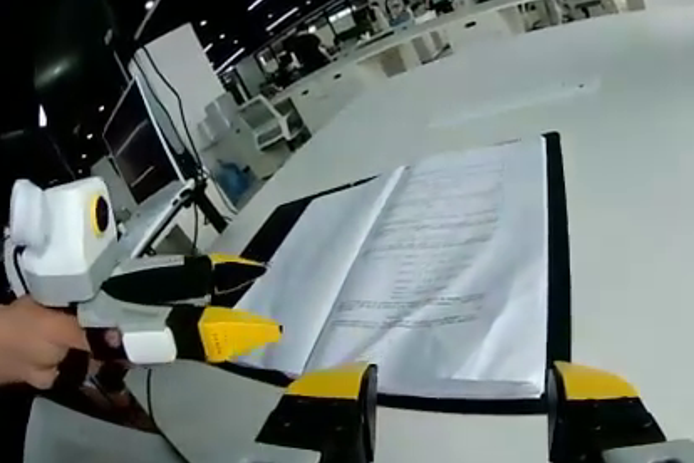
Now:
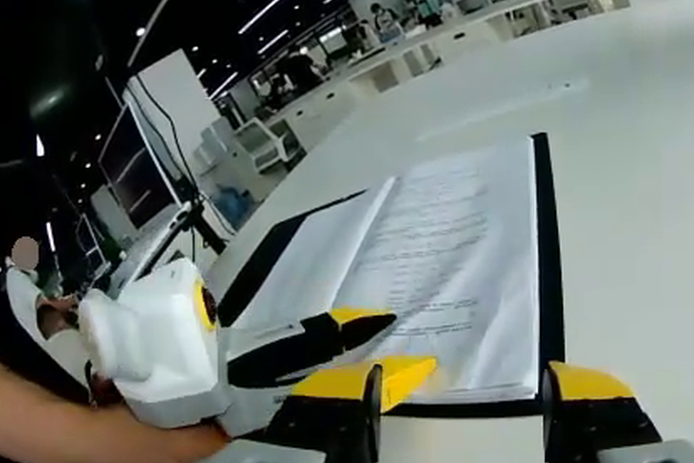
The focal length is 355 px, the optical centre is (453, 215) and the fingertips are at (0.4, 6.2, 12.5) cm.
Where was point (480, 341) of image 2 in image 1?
[486, 338]
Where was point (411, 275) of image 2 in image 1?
[418, 266]
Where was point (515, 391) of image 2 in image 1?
[521, 390]
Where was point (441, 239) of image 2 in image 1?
[450, 232]
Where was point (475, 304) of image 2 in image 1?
[482, 299]
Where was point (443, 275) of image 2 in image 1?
[451, 270]
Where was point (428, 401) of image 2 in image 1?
[431, 395]
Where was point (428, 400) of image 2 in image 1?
[431, 393]
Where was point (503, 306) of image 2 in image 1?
[511, 303]
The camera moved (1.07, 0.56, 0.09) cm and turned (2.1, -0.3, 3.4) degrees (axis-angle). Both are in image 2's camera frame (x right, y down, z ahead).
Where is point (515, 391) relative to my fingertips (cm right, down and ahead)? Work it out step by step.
Match in image 1: (521, 390)
Lens distortion: too large to triangulate
Estimated depth ≈ 17.1 cm
Right of the camera ≈ 3.3 cm
Down from the camera ≈ 9.4 cm
Offset = (right, down, depth) - fingertips = (3.3, 9.4, 17.1) - (0.4, 6.2, 12.5) = (2.9, 3.2, 4.6) cm
Between the fingers? no
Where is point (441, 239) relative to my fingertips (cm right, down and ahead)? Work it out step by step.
Match in image 1: (450, 232)
Lens distortion: small
With the camera's turn undone = (450, 232) rotated by (-2.1, 0.3, -3.4) degrees = (453, 245)
Parallax in x = 453 - 441 = 12 px
Pixels from centre = 453 - 453 = 0 px
Depth = (focal length · move right - pixels from centre · move ahead) / parallax = (355 · 1.07 - 0 · 0.09) / 12 = (379.85 - 0) / 12 = 379.85 / 12 = 31.7 cm
Right of the camera = (x - centre x) · depth / focal length = (441 - 453) · 31.7 / 355 = -1.1 cm
Down from the camera = (y - centre y) · depth / focal length = (239 - 215) · 31.7 / 355 = 2.1 cm
Offset = (right, down, depth) - fingertips = (-1.1, 2.1, 31.7) - (0.4, 6.2, 12.5) = (-1.5, -4.1, 19.2) cm
Between the fingers? no
